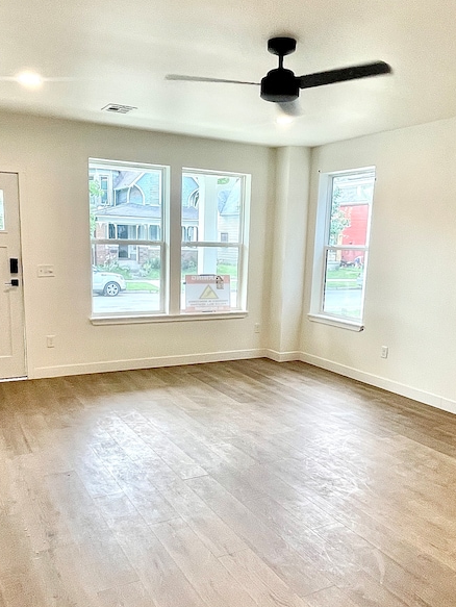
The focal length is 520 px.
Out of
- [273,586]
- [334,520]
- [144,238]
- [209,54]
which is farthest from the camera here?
[144,238]

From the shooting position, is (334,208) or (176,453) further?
(334,208)

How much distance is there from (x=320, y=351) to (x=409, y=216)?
1.93m

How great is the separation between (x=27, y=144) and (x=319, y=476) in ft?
13.1

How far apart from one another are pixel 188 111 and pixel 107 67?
1242mm

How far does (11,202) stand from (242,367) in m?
2.99

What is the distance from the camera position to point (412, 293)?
16.4 feet

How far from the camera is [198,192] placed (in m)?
6.02

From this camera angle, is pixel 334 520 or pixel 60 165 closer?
pixel 334 520

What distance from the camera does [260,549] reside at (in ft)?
7.83

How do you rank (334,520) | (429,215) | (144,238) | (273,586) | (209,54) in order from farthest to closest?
(144,238), (429,215), (209,54), (334,520), (273,586)

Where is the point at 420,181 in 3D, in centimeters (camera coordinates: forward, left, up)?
(491, -176, 110)

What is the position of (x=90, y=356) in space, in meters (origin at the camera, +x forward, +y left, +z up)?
(5.46, 1.47, -0.57)

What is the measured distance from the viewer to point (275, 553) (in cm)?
236

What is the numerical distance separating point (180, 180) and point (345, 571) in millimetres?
4480

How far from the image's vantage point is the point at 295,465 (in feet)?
11.1

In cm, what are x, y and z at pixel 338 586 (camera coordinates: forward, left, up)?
(213, -48, -122)

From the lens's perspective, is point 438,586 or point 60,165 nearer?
point 438,586

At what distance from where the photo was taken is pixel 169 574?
2.17 m

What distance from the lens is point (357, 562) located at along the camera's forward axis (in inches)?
90.7

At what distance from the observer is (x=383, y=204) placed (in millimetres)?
5317

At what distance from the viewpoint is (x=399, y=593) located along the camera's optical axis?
6.88 ft

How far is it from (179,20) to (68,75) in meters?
1.25
